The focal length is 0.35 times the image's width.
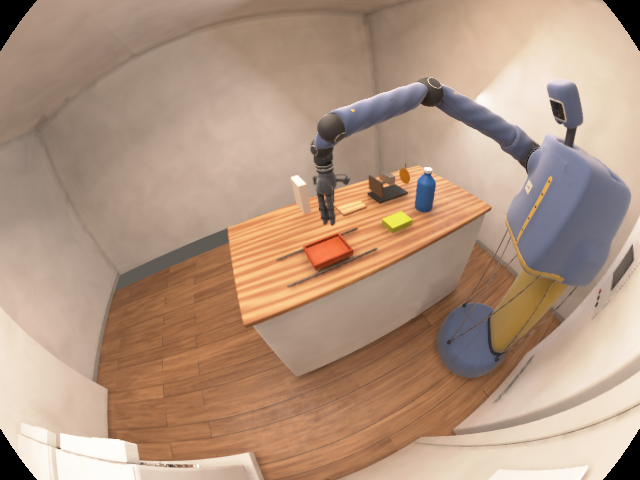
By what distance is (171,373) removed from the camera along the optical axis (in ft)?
4.431

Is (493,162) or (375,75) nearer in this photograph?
(493,162)

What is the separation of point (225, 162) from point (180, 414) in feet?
8.419

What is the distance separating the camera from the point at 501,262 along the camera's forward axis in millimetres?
1714

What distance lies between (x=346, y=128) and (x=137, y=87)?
251.7cm

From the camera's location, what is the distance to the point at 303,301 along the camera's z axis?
81.9 cm

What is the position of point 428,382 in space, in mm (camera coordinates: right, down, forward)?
(715, 939, 1144)

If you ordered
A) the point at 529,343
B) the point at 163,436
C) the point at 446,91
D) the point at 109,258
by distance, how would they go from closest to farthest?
1. the point at 446,91
2. the point at 163,436
3. the point at 529,343
4. the point at 109,258

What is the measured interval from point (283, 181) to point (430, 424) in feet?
9.567

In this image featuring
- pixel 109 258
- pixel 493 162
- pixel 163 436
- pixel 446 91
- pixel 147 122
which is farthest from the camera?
pixel 109 258

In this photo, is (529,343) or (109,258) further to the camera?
(109,258)

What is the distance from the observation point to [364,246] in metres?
0.997

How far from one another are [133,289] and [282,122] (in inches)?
112.31

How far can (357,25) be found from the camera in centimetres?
185.9

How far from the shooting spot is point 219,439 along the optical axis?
0.969 m

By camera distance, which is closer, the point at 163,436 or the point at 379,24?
the point at 163,436

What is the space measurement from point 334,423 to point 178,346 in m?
1.450

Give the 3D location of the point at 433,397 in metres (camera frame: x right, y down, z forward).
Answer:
(0.729, 1.011, 1.056)

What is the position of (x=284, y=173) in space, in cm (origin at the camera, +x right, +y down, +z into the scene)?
(-45.5, -85.2, 275.7)

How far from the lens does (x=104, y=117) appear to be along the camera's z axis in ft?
4.459

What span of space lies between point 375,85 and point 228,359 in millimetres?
3491

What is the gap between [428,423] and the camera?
3.058 ft

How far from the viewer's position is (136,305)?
1950 mm
